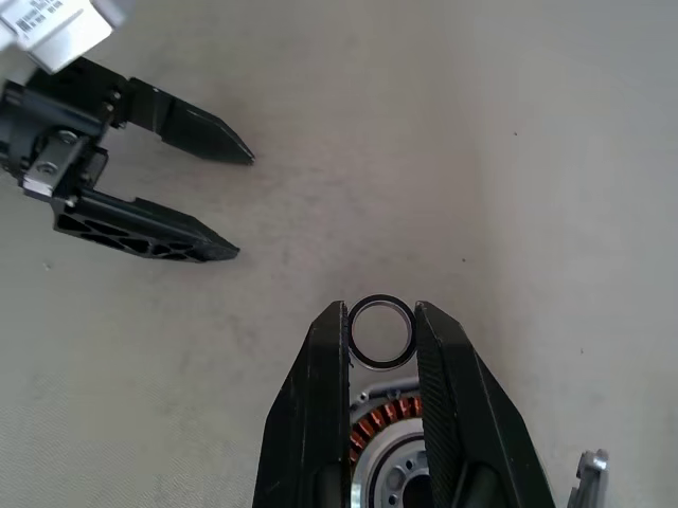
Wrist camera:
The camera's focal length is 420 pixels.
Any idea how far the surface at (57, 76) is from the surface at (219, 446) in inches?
7.0 inches
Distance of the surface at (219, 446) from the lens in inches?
7.3 inches
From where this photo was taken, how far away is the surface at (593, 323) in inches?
9.0 inches
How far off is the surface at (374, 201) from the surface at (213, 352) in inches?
5.0 inches
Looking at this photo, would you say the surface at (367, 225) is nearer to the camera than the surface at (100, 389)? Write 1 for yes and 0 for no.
0
